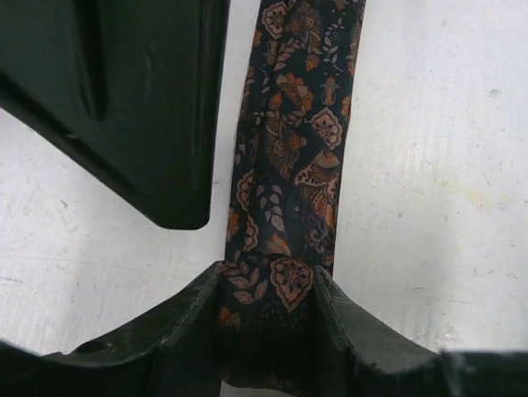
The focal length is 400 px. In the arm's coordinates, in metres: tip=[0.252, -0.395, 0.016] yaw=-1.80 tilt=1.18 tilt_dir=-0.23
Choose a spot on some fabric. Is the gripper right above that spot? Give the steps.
Fabric: pixel (286, 167)
Where the gripper would land: (268, 273)
Error right in the image ≈ 0.006 m
Error up in the image ≈ 0.043 m
Image right, in the arm's axes = (cos(yaw), sin(yaw)) = (cos(-1.80), sin(-1.80)) = (-0.227, -0.974)
Image up, in the arm's axes = (-sin(yaw), cos(yaw)) = (0.974, -0.227)
Move = error right × image right + error up × image up = 0.006 × (-0.227, -0.974) + 0.043 × (0.974, -0.227) = (0.041, -0.016) m
Target = tip + move = (0.252, -0.395) + (0.041, -0.016) = (0.293, -0.411) m
Distance to move = √(0.041² + (-0.016)²) = 0.044 m
Lined up (within 0.02 m)? 0.044 ≥ 0.02, so no
